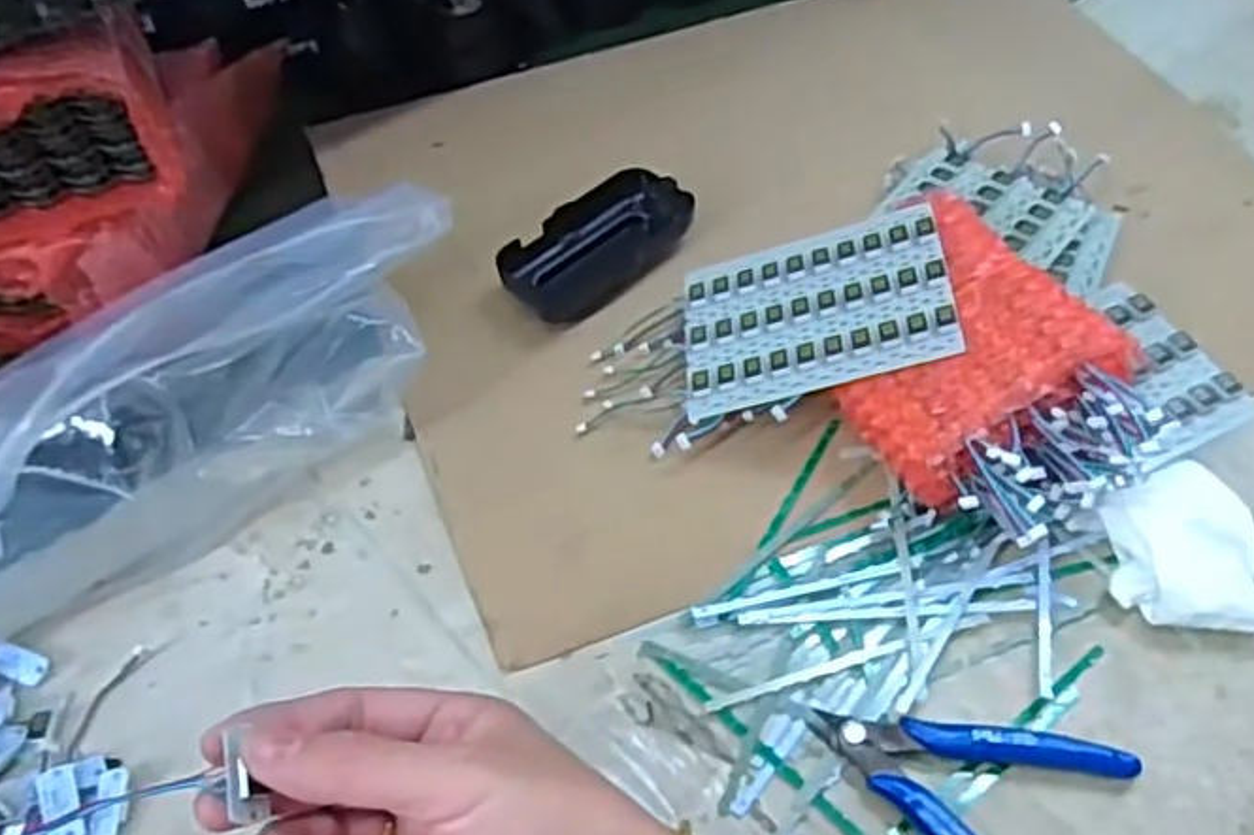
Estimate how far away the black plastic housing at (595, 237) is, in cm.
58.5
